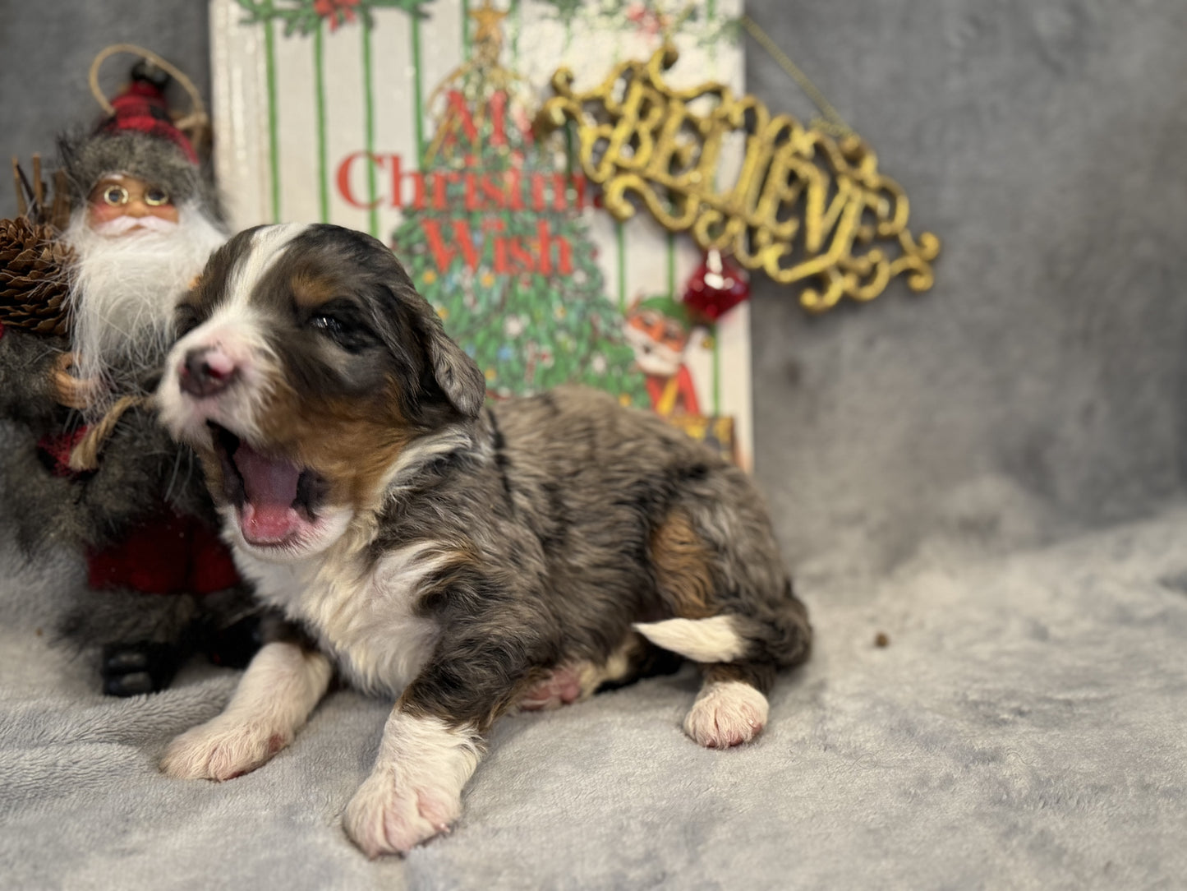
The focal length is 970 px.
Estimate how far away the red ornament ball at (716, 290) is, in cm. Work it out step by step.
Endpoints: (692, 316), (743, 269)
Real size ≈ 2.8 cm
Apparent size = √((743 − 692)² + (316 − 269)²) = 69 px
Distance = focal length × real size ÷ apparent size = 970 × 2.8 ÷ 69 = 39.4 cm
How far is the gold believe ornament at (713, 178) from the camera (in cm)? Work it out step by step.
Endpoints: (550, 81), (931, 264)
Real size ≈ 17.5 cm
Apparent size = √((931 − 550)² + (264 − 81)²) = 423 px
Distance = focal length × real size ÷ apparent size = 970 × 17.5 ÷ 423 = 40.1 cm
